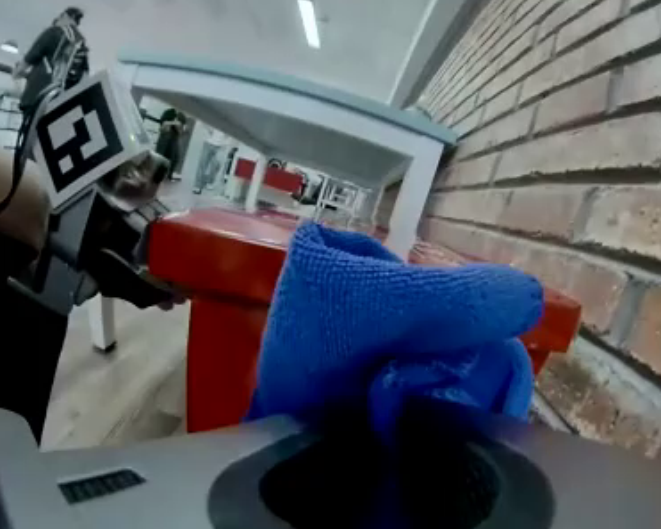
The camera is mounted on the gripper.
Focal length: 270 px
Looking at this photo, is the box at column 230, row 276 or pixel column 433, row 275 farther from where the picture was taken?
box at column 230, row 276
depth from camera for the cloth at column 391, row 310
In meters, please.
0.080
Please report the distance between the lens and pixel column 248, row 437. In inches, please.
2.8
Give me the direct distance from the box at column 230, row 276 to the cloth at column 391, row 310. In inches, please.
2.4
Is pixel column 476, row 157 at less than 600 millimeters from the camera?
yes
